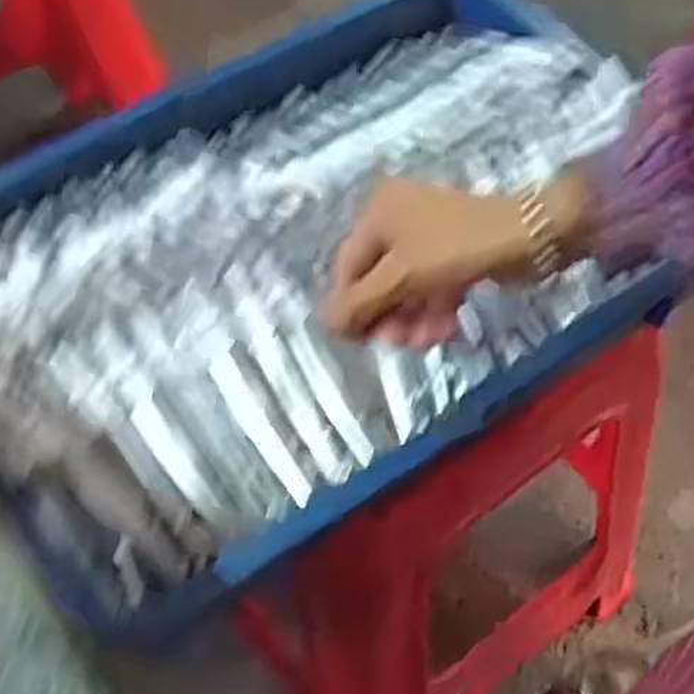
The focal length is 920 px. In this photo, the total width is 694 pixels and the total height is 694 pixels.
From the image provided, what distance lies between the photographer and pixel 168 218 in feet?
1.550

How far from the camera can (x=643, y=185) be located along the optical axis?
375 millimetres

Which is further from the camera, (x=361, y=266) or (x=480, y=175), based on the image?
(x=480, y=175)

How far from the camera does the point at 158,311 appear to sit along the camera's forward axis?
0.473 metres

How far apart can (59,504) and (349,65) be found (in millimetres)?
324

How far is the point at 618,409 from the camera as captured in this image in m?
0.582

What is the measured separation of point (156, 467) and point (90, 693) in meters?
0.159

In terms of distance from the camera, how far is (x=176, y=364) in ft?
1.521

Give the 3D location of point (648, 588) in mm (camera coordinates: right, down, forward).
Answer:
(317, 254, 931)

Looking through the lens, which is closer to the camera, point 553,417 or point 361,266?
point 361,266

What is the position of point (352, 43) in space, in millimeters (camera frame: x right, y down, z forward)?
(5, -186, 595)

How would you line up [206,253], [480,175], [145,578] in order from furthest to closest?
[480,175] > [206,253] > [145,578]

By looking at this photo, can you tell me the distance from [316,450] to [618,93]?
26.8cm

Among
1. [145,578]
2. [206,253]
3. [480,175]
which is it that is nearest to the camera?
[145,578]

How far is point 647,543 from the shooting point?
0.958 meters

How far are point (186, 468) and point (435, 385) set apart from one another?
0.458ft

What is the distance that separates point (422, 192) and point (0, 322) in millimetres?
204

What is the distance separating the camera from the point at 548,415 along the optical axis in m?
0.536

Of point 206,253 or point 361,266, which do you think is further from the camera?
point 206,253

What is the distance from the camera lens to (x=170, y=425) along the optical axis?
0.448 meters

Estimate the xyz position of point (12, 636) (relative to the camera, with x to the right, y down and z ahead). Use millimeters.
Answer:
(-107, 93, 297)

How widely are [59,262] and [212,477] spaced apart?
13.0cm

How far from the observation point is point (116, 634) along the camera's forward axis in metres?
0.415
